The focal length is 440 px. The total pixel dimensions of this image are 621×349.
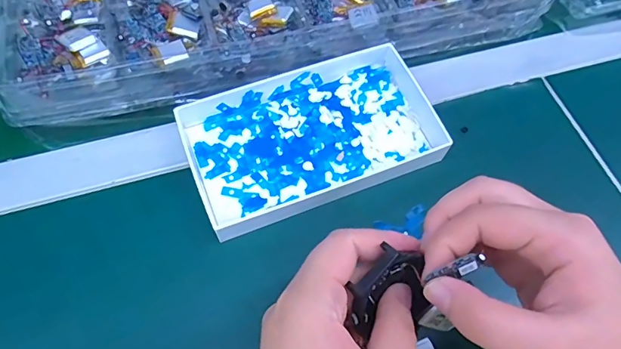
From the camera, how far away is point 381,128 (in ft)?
1.110

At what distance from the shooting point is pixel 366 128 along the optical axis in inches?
13.30

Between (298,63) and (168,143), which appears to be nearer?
(168,143)

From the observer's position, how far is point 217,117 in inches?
13.26

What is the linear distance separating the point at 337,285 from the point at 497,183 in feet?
0.311

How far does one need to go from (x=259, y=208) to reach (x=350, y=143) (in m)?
0.084

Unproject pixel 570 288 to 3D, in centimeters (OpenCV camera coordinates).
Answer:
(10.4, 4.6, 17.8)

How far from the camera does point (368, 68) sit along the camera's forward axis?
0.360 m

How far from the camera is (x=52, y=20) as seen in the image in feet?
1.101

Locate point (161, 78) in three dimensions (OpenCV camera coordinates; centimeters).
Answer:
(-11.0, -7.1, 32.6)

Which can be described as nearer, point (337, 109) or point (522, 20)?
point (337, 109)

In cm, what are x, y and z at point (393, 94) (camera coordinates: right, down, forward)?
(6.5, -6.3, 35.0)

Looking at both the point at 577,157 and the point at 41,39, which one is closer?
the point at 41,39

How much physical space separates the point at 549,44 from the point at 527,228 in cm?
27.9

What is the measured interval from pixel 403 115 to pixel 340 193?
82 millimetres

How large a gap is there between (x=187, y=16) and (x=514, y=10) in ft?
0.881

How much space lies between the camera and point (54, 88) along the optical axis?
30.3 centimetres

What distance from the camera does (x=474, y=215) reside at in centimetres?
19.8

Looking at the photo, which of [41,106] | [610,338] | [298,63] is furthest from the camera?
[298,63]

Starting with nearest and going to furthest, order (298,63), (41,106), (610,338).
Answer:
(610,338) < (41,106) < (298,63)

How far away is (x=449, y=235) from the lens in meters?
0.199

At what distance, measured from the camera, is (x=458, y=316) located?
18.8 centimetres

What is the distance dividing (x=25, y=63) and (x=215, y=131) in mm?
136
